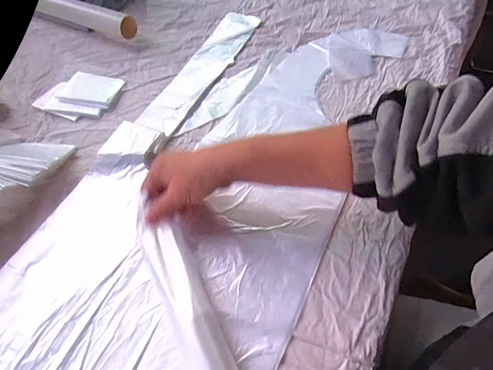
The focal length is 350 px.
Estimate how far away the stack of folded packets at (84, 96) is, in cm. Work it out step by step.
Endpoints: (32, 104), (125, 82)
Actual span ≈ 14.8 cm
Span in the image = √((125 - 32)² + (104 - 82)²) = 96 px
Distance = focal length · actual span / span in the image = 350 · 14.8 / 96 = 54.0 cm
